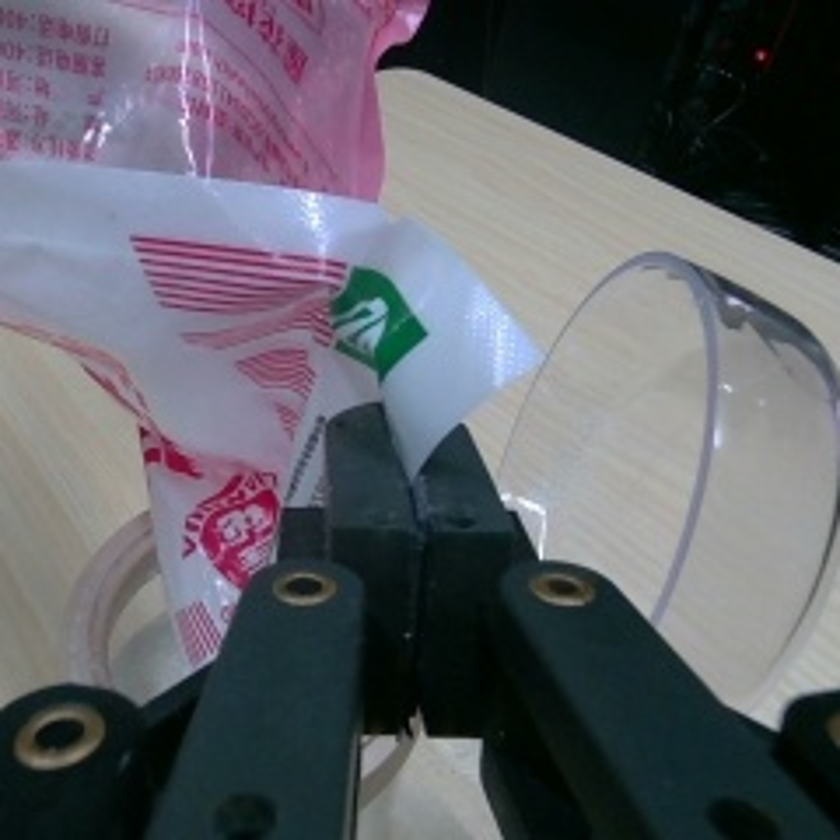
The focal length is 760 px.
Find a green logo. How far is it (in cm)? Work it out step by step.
Location: (379, 330)
Edge pixels: (340, 291), (404, 355)
Size in the image = sqrt((404 - 340)^2 + (355 - 291)^2) = 91 px
Actual size ≈ 1.1 cm
Distance from the camera = focal length * actual size / size in the image = 760 * 1.1 / 91 = 9.2 cm
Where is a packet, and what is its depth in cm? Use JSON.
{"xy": [257, 306], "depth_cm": 10.6}
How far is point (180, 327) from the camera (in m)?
0.116
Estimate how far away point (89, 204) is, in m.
0.104
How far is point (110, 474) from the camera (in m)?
0.311
